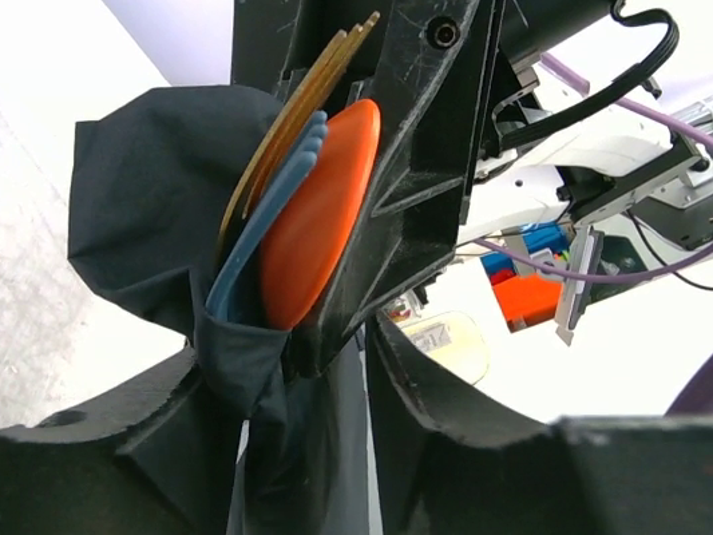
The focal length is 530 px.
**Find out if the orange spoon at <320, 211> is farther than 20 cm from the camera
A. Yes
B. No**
B

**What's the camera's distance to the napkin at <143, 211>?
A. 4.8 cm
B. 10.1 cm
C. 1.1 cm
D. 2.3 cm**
B

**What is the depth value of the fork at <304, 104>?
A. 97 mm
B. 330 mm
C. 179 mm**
A

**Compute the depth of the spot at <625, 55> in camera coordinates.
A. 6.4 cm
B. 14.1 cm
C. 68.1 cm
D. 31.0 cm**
C

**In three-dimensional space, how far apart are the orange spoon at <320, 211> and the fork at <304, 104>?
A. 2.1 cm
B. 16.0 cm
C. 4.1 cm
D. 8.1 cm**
A

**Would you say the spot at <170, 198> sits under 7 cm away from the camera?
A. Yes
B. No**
B

